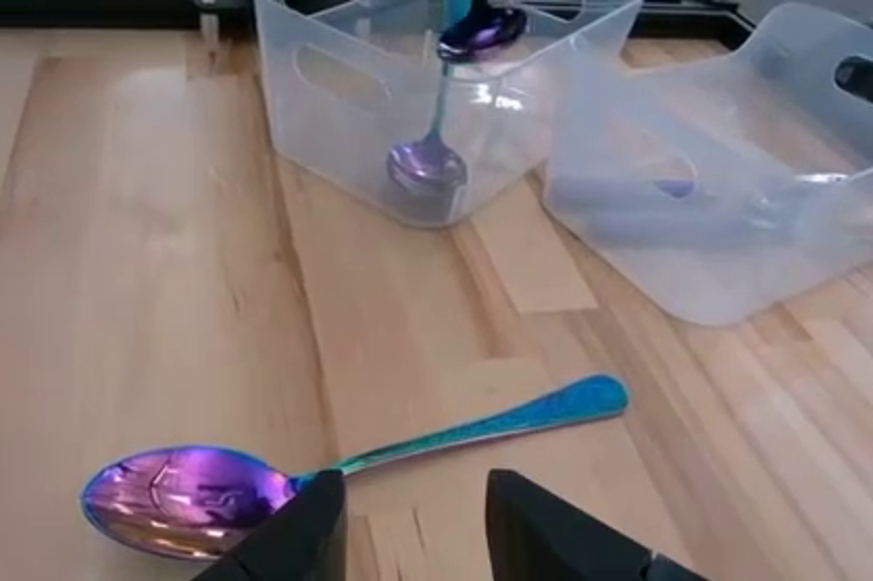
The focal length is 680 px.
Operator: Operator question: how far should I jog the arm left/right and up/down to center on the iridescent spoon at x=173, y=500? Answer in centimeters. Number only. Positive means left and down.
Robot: 6.8, 5.1
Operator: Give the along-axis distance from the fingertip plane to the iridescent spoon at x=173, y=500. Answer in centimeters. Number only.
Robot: 8.3
